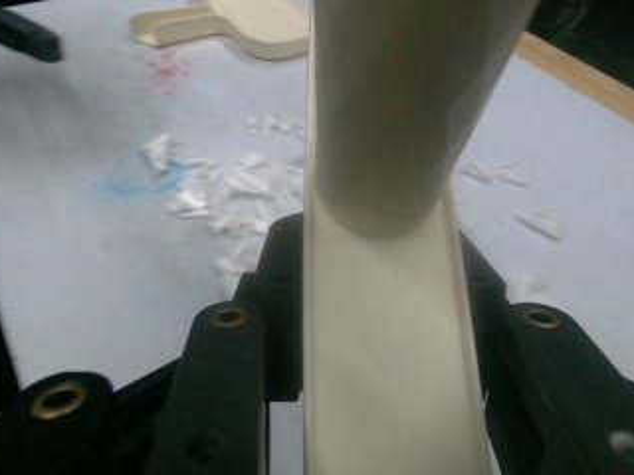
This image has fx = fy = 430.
how far away is the brush handle @ x=383, y=327 from the camera in this shot 7.5 centimeters
Which object lies further away from the lens, the point at x=76, y=248 or the point at x=290, y=327? The point at x=76, y=248
Check whether the distance from the camera to the point at x=498, y=224 exceeds 20 centimeters. (yes/no) Yes
Estimate, in the real 3D scene, the distance from the brush handle @ x=383, y=327 to the point at x=117, y=333. 19.5 centimeters
the depth at the point at x=66, y=143? 31.9 centimeters
Distance of the point at x=286, y=36 from the lens? 43.2 centimeters
